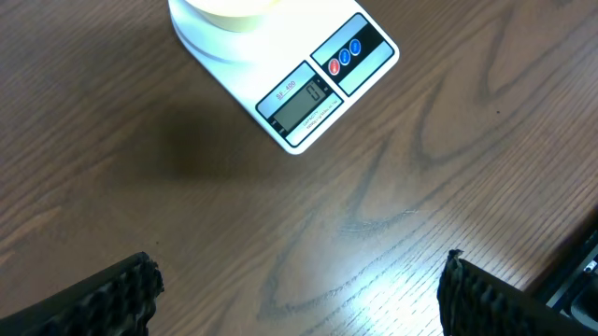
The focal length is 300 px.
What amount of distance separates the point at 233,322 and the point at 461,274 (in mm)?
250

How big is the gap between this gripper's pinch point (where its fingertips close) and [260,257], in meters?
0.205

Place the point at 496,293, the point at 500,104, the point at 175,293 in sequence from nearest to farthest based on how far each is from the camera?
the point at 496,293 < the point at 175,293 < the point at 500,104

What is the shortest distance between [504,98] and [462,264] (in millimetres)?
288

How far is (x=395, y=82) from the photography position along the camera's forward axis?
31.0 centimetres

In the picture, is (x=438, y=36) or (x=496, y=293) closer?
(x=496, y=293)

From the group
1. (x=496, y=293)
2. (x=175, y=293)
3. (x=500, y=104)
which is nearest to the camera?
(x=496, y=293)

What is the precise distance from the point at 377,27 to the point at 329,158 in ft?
0.449

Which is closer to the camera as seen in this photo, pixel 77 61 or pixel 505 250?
pixel 505 250

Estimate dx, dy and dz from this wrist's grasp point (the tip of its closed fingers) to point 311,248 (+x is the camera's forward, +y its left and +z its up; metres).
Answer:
(0.196, -0.010, -0.044)

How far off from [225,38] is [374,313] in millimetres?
290

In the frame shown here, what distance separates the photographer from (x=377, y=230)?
293 millimetres

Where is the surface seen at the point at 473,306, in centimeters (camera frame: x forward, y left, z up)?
(8.3, -4.7, -3.8)

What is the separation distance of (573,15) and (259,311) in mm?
443

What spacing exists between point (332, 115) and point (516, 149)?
190 mm

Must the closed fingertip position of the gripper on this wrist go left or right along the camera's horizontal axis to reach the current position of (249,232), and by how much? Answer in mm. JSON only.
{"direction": "left", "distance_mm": 49}

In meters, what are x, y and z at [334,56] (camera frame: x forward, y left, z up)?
(0.292, -0.031, 0.108)

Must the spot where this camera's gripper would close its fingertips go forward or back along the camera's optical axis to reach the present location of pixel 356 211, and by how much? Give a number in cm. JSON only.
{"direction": "forward", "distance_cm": 20.0}

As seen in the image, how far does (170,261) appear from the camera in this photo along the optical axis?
289mm

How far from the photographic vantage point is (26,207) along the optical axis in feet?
0.966

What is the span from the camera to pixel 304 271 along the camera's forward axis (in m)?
0.288

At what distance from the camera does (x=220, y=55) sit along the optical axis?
0.916 ft

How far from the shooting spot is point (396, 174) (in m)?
0.299

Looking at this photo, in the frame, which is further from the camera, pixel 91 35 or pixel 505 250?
pixel 91 35

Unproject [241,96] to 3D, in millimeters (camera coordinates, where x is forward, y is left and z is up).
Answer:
(285, 57, 67)

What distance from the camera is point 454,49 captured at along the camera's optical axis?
0.314 m

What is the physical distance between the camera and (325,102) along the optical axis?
0.290 meters
